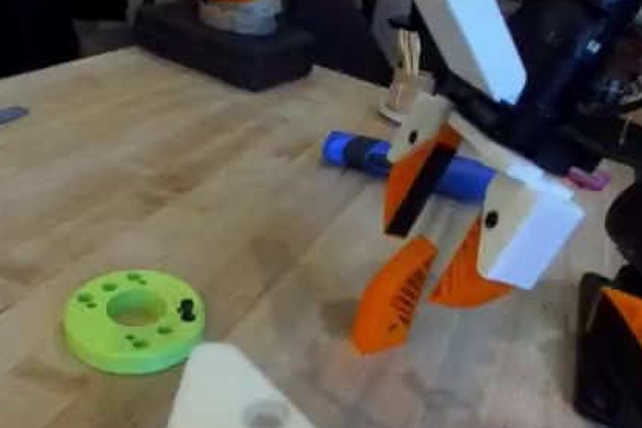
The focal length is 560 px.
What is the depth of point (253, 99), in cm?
78.9
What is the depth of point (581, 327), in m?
0.485
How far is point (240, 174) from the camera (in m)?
0.604
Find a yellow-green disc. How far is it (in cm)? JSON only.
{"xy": [133, 311], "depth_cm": 39.7}
